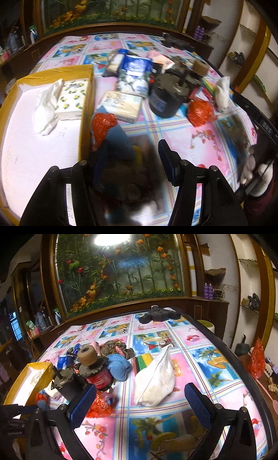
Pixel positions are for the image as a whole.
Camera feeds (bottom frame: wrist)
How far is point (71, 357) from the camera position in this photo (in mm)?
228

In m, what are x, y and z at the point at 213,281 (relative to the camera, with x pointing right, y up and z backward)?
(0.994, 0.975, -0.956)

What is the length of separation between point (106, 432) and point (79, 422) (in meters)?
0.099

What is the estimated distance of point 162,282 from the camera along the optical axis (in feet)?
3.754

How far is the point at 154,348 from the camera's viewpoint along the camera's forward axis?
300mm

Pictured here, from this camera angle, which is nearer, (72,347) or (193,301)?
(72,347)

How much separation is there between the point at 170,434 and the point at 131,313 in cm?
65.3

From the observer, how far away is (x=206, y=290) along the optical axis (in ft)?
3.299

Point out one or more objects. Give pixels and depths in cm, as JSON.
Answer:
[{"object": "striped sponge", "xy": [142, 361], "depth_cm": 23.4}, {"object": "tape roll", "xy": [86, 356], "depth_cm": 15.7}, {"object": "red can", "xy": [100, 378], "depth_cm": 18.5}, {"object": "patterned tablecloth", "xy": [208, 356], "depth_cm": 22.4}, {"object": "white cloth pouch", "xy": [156, 378], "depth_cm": 15.2}]

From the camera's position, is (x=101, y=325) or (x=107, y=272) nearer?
(x=101, y=325)

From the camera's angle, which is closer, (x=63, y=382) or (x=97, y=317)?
(x=63, y=382)

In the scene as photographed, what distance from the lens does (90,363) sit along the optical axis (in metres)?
0.165

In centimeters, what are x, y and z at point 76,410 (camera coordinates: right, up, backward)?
(-4.8, -4.3, -6.2)

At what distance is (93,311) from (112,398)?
1344mm

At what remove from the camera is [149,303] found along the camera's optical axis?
1.194 meters

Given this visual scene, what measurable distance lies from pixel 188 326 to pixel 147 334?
0.161 metres

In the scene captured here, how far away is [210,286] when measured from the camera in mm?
922

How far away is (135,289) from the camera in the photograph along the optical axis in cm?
118.5
